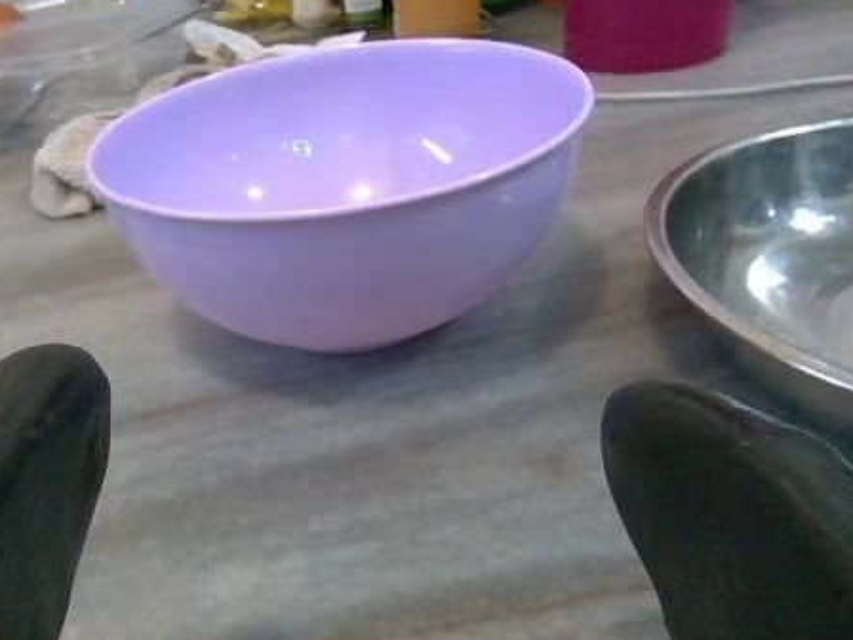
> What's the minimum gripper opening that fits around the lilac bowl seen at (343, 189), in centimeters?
The real width of the lilac bowl seen at (343, 189) is roughly 11.4 cm.
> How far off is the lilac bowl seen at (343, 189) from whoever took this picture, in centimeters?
Along the camera's viewing axis, the lilac bowl seen at (343, 189) is 27.3 cm out.
